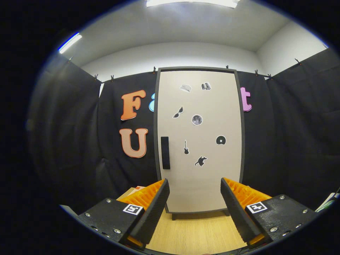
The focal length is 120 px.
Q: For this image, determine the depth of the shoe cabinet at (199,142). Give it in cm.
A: The camera is 44.1 cm from the shoe cabinet at (199,142).
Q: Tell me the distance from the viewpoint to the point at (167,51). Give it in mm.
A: It's roughly 1440 mm from the lens.
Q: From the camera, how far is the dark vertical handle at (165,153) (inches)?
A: I'd estimate 17.8 in.
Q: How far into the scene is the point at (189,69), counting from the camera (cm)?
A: I'd estimate 48.5 cm.
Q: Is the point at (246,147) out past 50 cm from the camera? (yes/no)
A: Yes
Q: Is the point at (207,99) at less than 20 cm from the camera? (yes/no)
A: No
